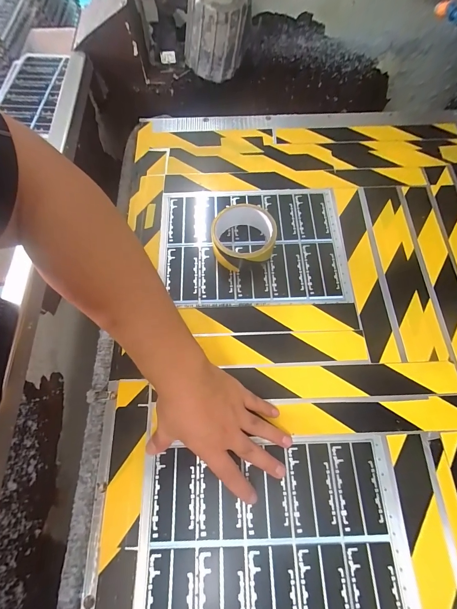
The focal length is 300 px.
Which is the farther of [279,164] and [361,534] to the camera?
[279,164]

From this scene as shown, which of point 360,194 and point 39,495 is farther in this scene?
point 360,194

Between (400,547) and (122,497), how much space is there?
301 mm

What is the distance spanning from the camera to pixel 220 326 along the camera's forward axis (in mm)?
402

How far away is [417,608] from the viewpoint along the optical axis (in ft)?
0.961

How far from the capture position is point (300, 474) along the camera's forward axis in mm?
336

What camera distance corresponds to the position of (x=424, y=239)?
45.1 cm

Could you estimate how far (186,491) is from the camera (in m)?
0.331

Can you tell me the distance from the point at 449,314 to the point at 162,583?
468 mm

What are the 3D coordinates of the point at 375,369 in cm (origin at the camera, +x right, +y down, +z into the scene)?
(18.9, 8.3, 38.0)

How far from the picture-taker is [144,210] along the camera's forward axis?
47.5 cm

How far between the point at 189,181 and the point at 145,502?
1.503 ft

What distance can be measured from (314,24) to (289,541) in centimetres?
87.1

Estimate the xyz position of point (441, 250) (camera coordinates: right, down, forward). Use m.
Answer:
(0.319, -0.081, 0.446)

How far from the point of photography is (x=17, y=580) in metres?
0.350

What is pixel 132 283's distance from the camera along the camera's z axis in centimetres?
25.4

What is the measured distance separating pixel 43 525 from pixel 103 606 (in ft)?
0.424

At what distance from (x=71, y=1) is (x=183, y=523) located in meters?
2.184

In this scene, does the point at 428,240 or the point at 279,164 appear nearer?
the point at 428,240

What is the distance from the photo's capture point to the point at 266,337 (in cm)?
39.8

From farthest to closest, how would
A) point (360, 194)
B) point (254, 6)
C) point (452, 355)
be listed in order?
point (254, 6)
point (360, 194)
point (452, 355)

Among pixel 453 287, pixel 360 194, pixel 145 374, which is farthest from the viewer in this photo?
pixel 360 194

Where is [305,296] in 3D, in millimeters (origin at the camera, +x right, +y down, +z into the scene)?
(109, -11, 419)
